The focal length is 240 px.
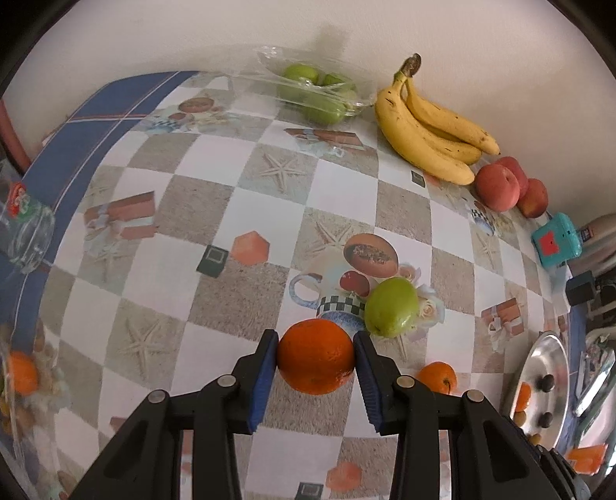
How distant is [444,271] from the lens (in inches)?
8.57

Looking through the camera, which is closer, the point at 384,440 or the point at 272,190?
the point at 384,440

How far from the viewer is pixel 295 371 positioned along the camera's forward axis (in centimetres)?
9.8

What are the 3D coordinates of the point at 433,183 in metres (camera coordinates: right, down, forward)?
(0.162, -0.090, 0.273)

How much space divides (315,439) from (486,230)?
0.32 m

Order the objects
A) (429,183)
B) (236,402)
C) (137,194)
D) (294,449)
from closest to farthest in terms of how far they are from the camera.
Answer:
(236,402) → (294,449) → (137,194) → (429,183)

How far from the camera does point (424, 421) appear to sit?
1.91 inches

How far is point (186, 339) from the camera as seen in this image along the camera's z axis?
152 millimetres

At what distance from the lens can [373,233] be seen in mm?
218

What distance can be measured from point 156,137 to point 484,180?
43.4 cm

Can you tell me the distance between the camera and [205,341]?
0.506 feet

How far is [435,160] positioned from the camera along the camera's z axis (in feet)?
0.84

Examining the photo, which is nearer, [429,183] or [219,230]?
[219,230]

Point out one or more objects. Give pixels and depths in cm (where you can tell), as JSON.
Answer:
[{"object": "glass mug", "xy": [24, 231]}, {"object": "green fruit", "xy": [392, 306], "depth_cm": 15.7}, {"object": "smaller orange", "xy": [436, 378], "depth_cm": 14.7}]

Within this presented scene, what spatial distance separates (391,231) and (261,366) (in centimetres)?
18.4

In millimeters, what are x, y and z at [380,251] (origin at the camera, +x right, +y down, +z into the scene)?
(65, 1, 212)

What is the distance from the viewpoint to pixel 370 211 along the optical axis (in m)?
0.23

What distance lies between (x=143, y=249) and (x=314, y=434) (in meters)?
0.20
